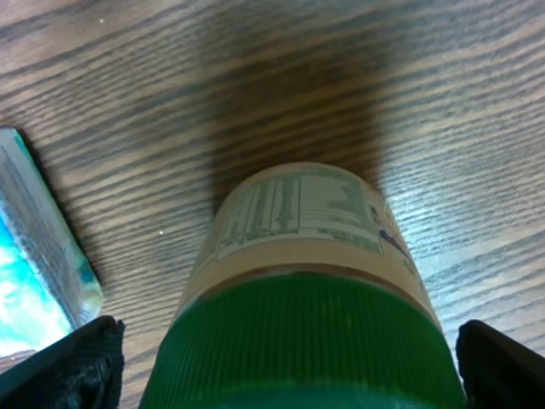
Euclidean distance to the green-lidded jar at (304, 331) from fingertips: 0.037 metres
